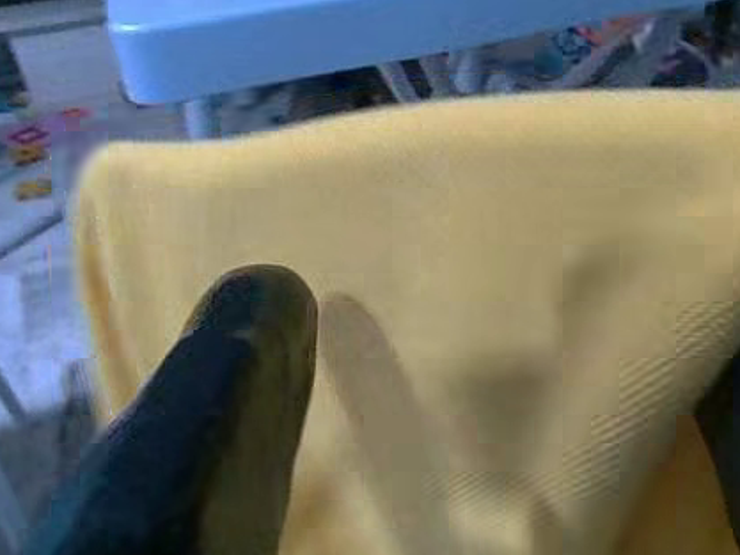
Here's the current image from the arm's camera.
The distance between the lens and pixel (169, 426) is 2.6 inches.
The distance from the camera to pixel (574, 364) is 3.3 inches.
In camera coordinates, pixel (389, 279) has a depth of 4.3 inches.
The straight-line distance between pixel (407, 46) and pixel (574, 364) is 15.2 inches.
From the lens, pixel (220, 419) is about 2.6 inches away.
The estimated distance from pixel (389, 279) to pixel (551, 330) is 1.1 inches.
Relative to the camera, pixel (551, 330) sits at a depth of 3.5 inches.
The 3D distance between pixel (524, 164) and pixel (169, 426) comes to 2.1 inches.
